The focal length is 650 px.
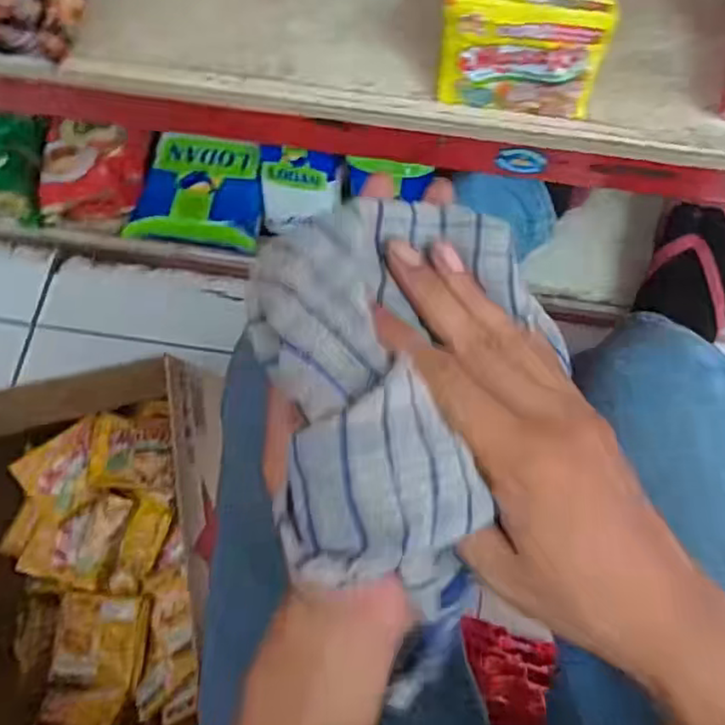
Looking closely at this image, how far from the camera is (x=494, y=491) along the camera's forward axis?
0.831 ft

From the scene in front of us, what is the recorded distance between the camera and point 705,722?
0.843ft

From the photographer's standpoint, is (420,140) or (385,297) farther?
(420,140)

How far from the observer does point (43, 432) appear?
76.4 centimetres

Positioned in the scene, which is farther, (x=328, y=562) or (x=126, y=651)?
(x=126, y=651)

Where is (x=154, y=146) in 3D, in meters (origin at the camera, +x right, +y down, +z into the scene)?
(-0.239, -0.257, 0.762)

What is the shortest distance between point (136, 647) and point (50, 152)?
0.535 m

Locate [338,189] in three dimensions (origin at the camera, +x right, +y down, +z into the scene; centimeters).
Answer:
(-2.4, -19.9, 72.4)

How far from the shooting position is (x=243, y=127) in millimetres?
401

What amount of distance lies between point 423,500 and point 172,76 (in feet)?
0.989

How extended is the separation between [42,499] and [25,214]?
0.323 meters

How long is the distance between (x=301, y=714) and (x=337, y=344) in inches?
6.33

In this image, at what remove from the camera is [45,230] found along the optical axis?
820 mm

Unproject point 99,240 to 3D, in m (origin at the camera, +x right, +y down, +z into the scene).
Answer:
(-0.325, -0.162, 0.853)

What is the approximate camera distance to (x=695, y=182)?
40.9cm

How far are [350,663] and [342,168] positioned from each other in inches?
21.25

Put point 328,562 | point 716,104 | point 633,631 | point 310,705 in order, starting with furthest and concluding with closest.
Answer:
1. point 716,104
2. point 310,705
3. point 633,631
4. point 328,562

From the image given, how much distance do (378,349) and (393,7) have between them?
272 millimetres

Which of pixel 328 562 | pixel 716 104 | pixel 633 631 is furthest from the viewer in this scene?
pixel 716 104

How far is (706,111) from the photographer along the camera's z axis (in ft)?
1.165

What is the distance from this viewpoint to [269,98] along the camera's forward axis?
383 millimetres

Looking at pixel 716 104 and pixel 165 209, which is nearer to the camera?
pixel 716 104

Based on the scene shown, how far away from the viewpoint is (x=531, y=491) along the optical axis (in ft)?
0.827
